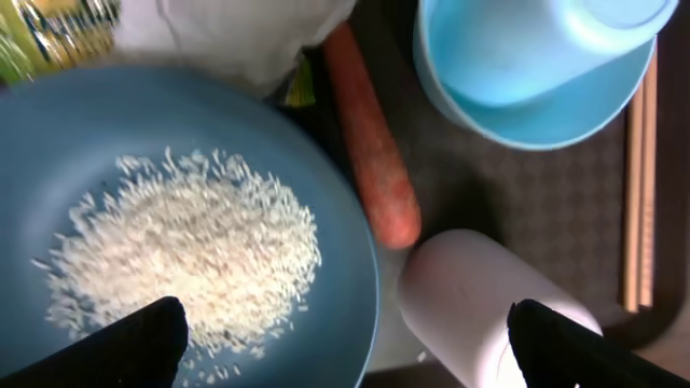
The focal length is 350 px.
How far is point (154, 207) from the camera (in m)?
0.183
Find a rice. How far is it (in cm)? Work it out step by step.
Position in the image: (199, 236)
Edges: (78, 232), (315, 269)
Size in pixels = √((315 − 78)² + (269 − 232)²) = 240 px
Physical size ≈ 12.6 cm
Distance from the camera = focal length × physical size / size in pixels = 350 × 12.6 / 240 = 18.4 cm
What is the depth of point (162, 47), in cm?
16.6
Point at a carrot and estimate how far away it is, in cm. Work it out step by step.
Position in the image: (384, 186)
Edges: (333, 32), (404, 247)
Size in pixels = √((404 − 333)² + (247 − 32)²) = 226 px
Physical size ≈ 11.6 cm
Distance from the camera = focal length × physical size / size in pixels = 350 × 11.6 / 226 = 18.0 cm
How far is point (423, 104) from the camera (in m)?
0.202
